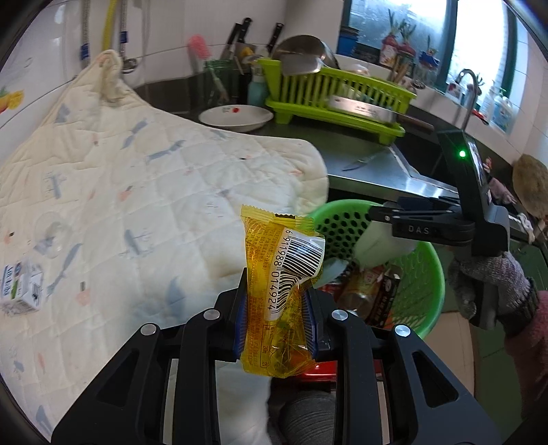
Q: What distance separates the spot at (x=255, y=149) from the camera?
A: It's 38.5cm away.
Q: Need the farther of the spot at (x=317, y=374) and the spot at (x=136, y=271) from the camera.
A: The spot at (x=317, y=374) is deeper.
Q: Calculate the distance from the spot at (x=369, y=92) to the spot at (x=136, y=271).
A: About 58.7cm.
